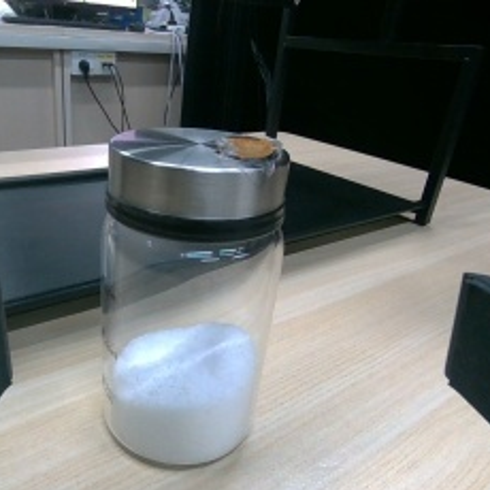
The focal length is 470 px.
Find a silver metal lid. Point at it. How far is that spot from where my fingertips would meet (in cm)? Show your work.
Where the fingertips would meet: pixel (228, 287), depth ≈ 11.4 cm
Silver metal lid: pixel (197, 175), depth ≈ 12.4 cm
Forward = object depth - fingertip depth = 12.4 - 11.4 = 1.0 cm
Right of the fingertips ≈ -0.7 cm
Down from the fingertips ≈ -2.9 cm
Straight-line distance = sqrt(forward^2 + right^2 + down^2) = sqrt(1.0^2 + (-0.7)^2 + (-2.9)^2) = 3.1 cm
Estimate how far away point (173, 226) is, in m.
0.131
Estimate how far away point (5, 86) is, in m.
1.602
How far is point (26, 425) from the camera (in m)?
0.169
